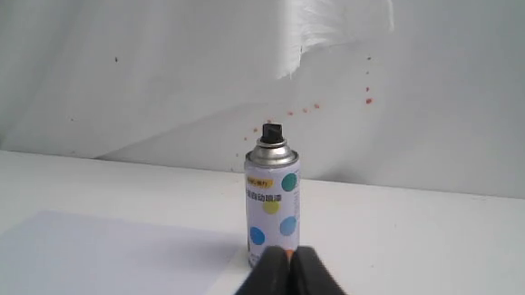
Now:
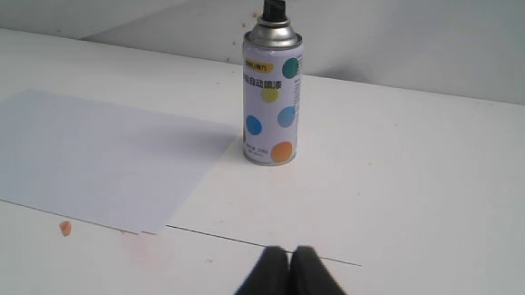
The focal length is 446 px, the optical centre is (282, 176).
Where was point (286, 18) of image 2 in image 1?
[282, 139]
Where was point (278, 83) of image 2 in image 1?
[278, 196]
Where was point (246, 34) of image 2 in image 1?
[247, 154]
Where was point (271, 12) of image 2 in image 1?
[269, 135]
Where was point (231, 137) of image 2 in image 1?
[236, 247]
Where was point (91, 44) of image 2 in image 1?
[103, 162]
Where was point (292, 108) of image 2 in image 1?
[293, 218]
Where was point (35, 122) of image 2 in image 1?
[49, 242]
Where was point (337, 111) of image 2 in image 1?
[338, 214]
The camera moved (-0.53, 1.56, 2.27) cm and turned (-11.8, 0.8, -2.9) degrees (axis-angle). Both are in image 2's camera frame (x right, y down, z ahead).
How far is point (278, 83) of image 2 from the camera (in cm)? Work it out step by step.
Same point in image 1: (278, 196)
Lens distortion: small
Corrected for the turn = (278, 196) rotated by (11.8, -0.8, 2.9) degrees = (273, 103)
Disparity in y = 103 - 83 = 20 px
Pixels from centre = 103 - 176 = -73 px
Depth = (focal length * move down - pixels from centre * move ahead) / disparity = (446 * 1.56 - (-73) * 2.27) / 20 = (695.76 - (-165.71)) / 20 = 861.47 / 20 = 43.1 cm
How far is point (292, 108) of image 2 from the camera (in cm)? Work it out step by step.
Same point in image 1: (293, 218)
Lens distortion: small
Corrected for the turn = (293, 218) rotated by (11.8, -0.8, 2.9) degrees = (287, 126)
Disparity in y = 126 - 108 = 18 px
Pixels from centre = 126 - 176 = -50 px
Depth = (focal length * move down - pixels from centre * move ahead) / disparity = (446 * 1.56 - (-50) * 2.27) / 18 = (695.76 - (-113.5)) / 18 = 809.26 / 18 = 45.0 cm
